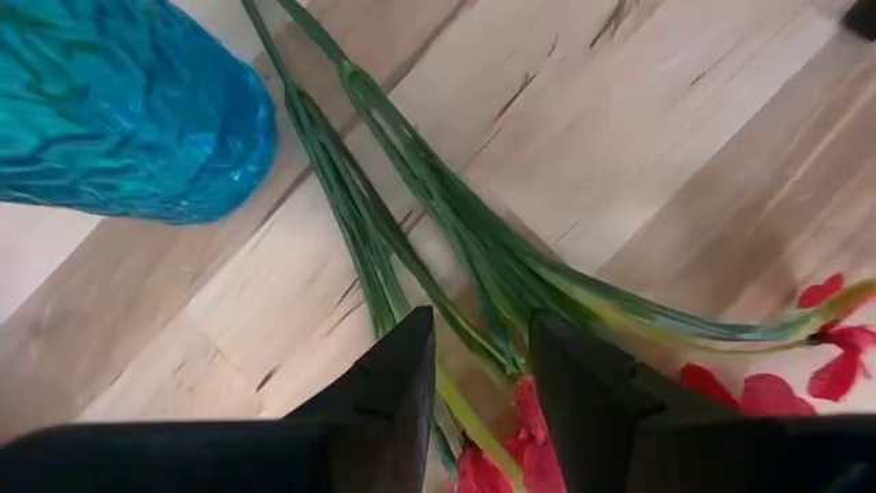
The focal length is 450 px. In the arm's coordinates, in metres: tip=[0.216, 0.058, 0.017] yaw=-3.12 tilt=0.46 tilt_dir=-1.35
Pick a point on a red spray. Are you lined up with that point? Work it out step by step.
Red spray: pixel (470, 244)
Going straight down, the gripper lands at: (490, 313)
Error right in the image ~ -0.007 m
Error up in the image ~ 0.022 m
Image right, in the arm's axes = (cos(yaw), sin(yaw)) = (cos(-3.12), sin(-3.12)) = (-1.000, -0.022)
Image up, in the arm's axes = (-sin(yaw), cos(yaw)) = (0.022, -1.000)
Move = error right * image right + error up * image up = -0.007 * (-1.000, -0.022) + 0.022 * (0.022, -1.000) = (0.007, -0.022) m
Target = tip + move = (0.216, 0.058) + (0.007, -0.022) = (0.223, 0.036) m
Distance to move = sqrt(0.007**2 + (-0.022)**2) = 0.023 m
Lined up (within 0.02 m)? 0.023 >= 0.02, so no
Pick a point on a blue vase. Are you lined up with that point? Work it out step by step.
Blue vase: pixel (123, 123)
Going straight down, the gripper lands at: (490, 313)
Error right in the image ~ -0.079 m
Error up in the image ~ 0.043 m
Image right, in the arm's axes = (cos(yaw), sin(yaw)) = (cos(-3.12), sin(-3.12)) = (-1.000, -0.022)
Image up, in the arm's axes = (-sin(yaw), cos(yaw)) = (0.022, -1.000)
Move = error right * image right + error up * image up = -0.079 * (-1.000, -0.022) + 0.043 * (0.022, -1.000) = (0.080, -0.041) m
Target = tip + move = (0.216, 0.058) + (0.080, -0.041) = (0.296, 0.017) m
Distance to move = sqrt(0.080**2 + (-0.041)**2) = 0.090 m
Lined up (within 0.02 m)? 0.090 >= 0.02, so no
